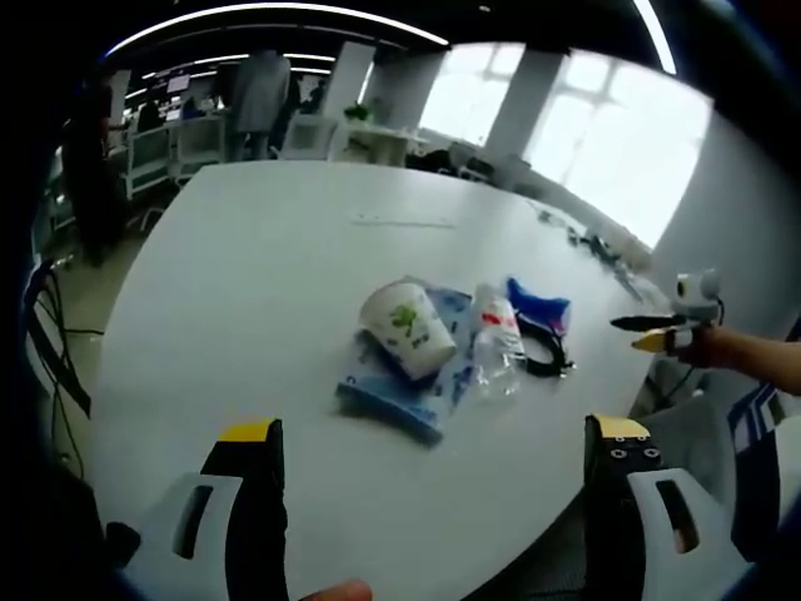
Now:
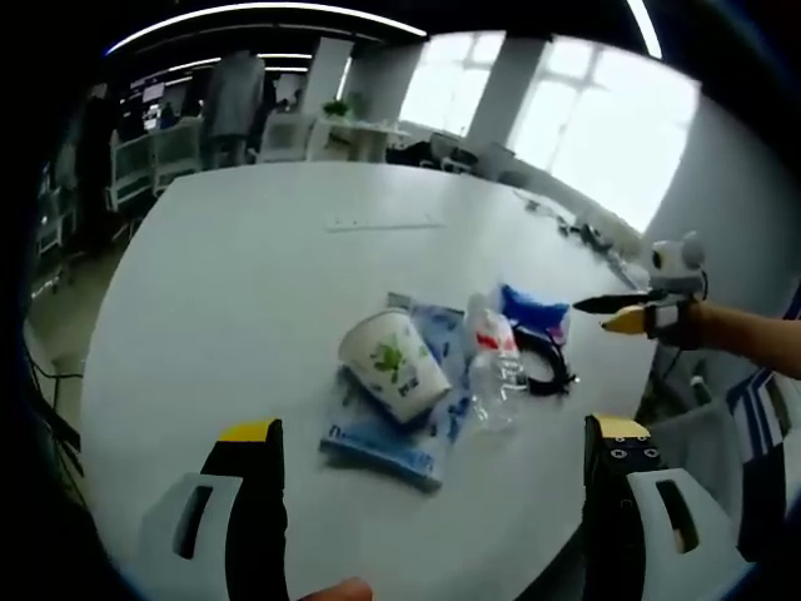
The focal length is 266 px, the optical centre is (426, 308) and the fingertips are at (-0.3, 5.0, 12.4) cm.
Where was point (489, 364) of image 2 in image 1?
[492, 341]
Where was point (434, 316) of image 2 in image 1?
[445, 297]
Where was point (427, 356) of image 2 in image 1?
[437, 320]
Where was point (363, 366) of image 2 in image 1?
[382, 324]
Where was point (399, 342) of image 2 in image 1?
[415, 306]
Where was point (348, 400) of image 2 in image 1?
[365, 358]
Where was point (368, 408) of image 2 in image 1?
[382, 368]
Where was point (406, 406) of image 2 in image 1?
[416, 361]
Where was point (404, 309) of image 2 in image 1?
[420, 284]
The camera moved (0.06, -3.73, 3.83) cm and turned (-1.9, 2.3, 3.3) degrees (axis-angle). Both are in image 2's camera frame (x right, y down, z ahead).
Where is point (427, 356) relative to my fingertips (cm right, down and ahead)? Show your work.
Same point in image 1: (437, 320)
Lens distortion: small
With the camera's turn undone = (437, 320) rotated by (1.9, -2.3, -3.3) degrees = (427, 311)
Parallax in y = 311 - 356 = -45 px
Pixels from centre = 311 - 308 = 3 px
Depth = (focal length · move down - pixels from centre · move ahead) / parallax = (266 · (-3.73) - 3 · 3.83) / (-45) = (-992.18 - 11.49) / (-45) = -1003.67 / (-45) = 22.3 cm
Right of the camera = (x - centre x) · depth / focal length = (427 - 426) · 22.3 / 266 = 0.1 cm
Down from the camera = (y - centre y) · depth / focal length = (356 - 308) · 22.3 / 266 = 4.0 cm
From the fingertips = (right, down, depth) - fingertips = (0.1, 4.0, 22.3) - (-0.3, 5.0, 12.4) = (0.4, -1.0, 9.9) cm
Between the fingers? no
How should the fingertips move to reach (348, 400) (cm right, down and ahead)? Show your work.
Same point in image 1: (365, 358)
Lens distortion: too large to triangulate
Estimated depth ≈ 22.1 cm
Right of the camera ≈ -7.0 cm
Down from the camera ≈ 8.2 cm
From the fingertips = (right, down, depth) - fingertips = (-7.0, 8.2, 22.1) - (-0.3, 5.0, 12.4) = (-6.7, 3.2, 9.7) cm
Between the fingers? no
